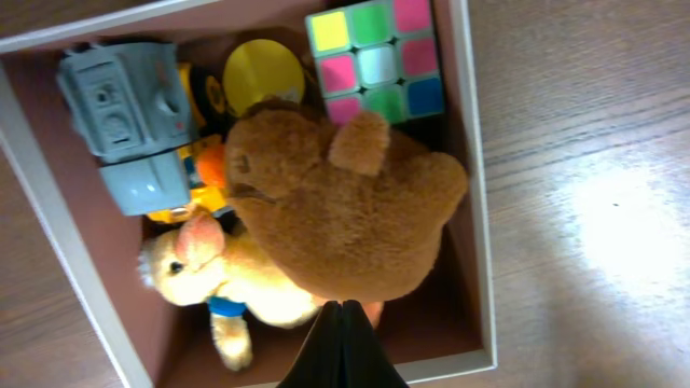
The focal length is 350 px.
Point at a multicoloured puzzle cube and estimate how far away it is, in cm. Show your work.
Position in the image: (372, 41)
Edges: (318, 75), (436, 51)
Size in pixels = √((436 - 318)² + (75 - 51)²) = 120 px
True size ≈ 5.5 cm
Distance = focal length × true size / size in pixels = 350 × 5.5 / 120 = 16.0 cm
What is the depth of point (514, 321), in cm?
27.4
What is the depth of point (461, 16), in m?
0.129
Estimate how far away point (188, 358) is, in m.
0.214
